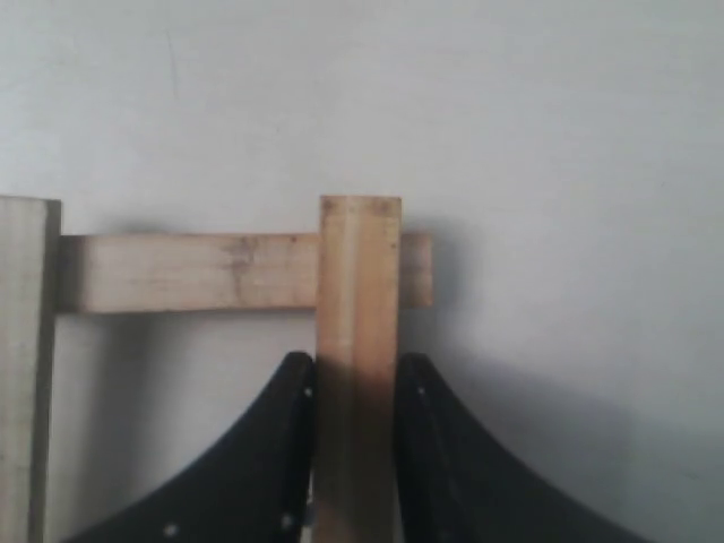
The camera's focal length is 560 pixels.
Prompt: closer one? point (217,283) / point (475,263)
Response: point (217,283)

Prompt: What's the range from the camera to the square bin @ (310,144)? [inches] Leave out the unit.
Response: Not in view.

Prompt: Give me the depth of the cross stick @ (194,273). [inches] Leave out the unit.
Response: 4.6

